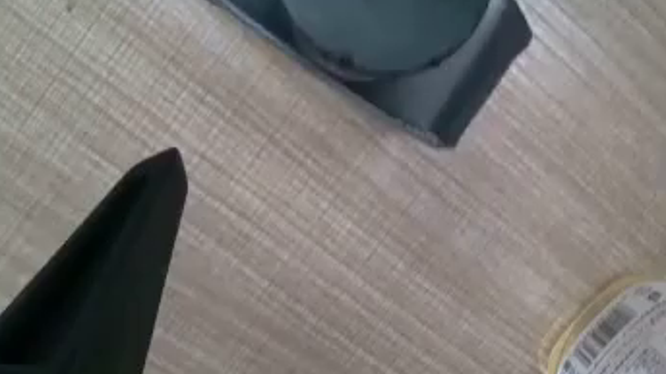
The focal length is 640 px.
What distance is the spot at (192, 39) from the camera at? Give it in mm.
225
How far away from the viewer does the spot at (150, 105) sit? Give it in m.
0.227
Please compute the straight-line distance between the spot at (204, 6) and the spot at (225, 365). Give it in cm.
13.1
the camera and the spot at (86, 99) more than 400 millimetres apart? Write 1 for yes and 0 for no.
0
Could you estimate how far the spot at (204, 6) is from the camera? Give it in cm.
22.4
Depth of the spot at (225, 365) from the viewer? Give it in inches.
9.5
